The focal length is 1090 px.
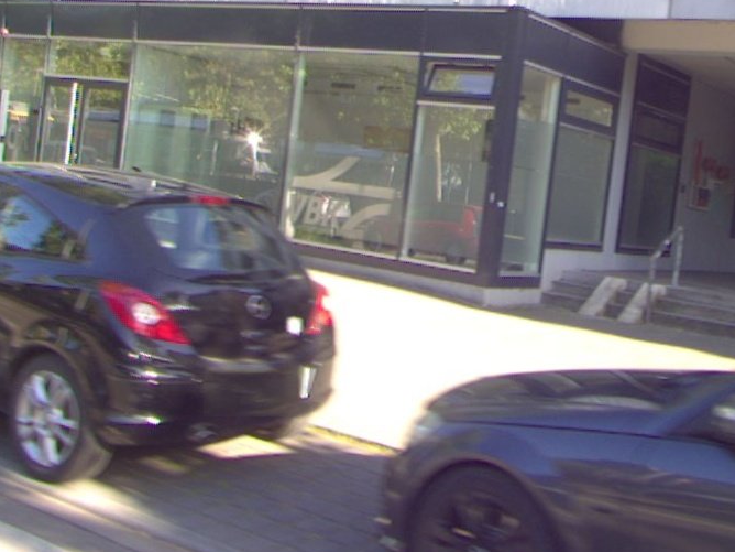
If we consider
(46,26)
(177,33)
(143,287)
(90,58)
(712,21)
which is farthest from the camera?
(90,58)

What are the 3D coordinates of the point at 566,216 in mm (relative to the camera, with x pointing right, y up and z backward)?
(6624, 1911, -35593)

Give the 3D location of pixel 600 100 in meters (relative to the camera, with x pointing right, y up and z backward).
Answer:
(4.01, 2.89, -18.25)

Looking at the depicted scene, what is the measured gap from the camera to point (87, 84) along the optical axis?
21.1 meters

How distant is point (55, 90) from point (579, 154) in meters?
17.9

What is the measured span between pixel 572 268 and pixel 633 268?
2450mm

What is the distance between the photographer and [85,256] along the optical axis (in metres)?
5.55

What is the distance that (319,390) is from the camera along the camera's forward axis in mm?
6155

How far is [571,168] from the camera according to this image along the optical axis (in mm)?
36409

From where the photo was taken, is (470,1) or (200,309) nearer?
(200,309)

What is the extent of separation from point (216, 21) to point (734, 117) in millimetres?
10881

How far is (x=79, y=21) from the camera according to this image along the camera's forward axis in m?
21.3

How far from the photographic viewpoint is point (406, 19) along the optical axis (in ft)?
53.8

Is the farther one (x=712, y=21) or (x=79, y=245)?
(x=712, y=21)

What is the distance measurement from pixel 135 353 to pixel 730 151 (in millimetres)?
19291

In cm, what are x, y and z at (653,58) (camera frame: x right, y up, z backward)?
(506, 370, -1866)

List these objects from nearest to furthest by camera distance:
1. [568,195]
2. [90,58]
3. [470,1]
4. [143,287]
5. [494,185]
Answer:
[143,287]
[494,185]
[470,1]
[90,58]
[568,195]

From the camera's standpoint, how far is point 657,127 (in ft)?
63.2

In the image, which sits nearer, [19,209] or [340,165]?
[19,209]

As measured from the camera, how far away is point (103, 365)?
5.25m

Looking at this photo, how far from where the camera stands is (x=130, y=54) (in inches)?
909

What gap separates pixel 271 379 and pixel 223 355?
0.36 metres

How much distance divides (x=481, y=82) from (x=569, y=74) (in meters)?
2.38
